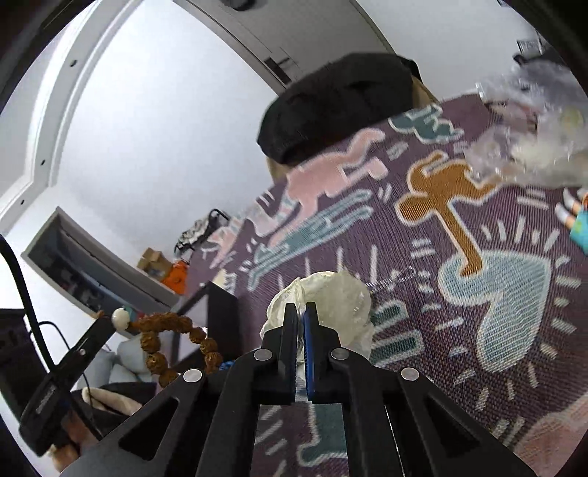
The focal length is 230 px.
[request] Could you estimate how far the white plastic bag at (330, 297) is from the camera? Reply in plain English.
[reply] Somewhere near 0.140 meters.
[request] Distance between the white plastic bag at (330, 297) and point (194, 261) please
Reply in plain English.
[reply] About 0.516 meters apart.
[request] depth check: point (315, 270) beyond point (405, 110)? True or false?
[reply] false
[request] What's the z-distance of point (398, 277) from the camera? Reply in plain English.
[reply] That's 0.203 meters.
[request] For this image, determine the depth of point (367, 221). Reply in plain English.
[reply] Roughly 0.273 meters from the viewpoint.
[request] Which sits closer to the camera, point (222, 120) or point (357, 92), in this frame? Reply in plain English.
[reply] Point (357, 92).
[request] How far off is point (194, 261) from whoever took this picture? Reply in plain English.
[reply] Point (194, 261) sits about 0.563 meters away.
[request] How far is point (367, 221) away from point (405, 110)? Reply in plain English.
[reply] 0.346 meters or so.
